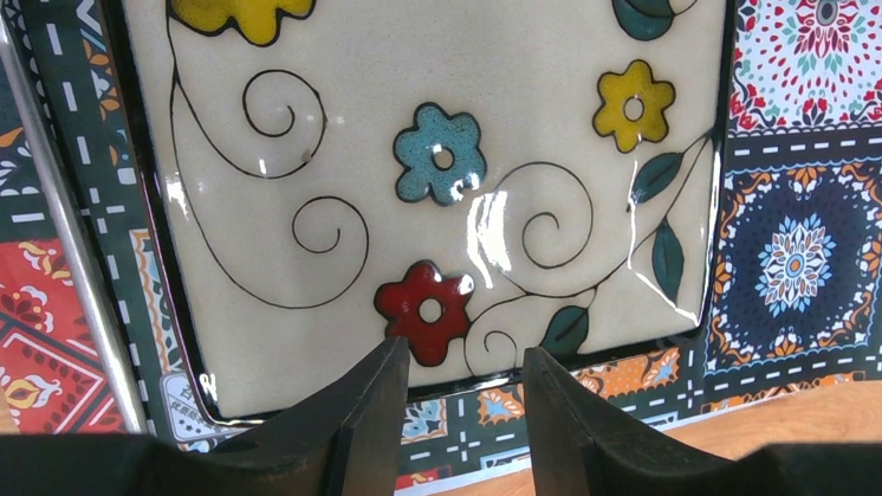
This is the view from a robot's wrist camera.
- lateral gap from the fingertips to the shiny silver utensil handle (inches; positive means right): -4.9
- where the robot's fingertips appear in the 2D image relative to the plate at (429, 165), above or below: below
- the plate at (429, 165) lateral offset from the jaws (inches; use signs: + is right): -0.5
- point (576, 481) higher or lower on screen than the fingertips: lower
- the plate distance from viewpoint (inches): 7.3
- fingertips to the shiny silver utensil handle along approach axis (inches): 1.0
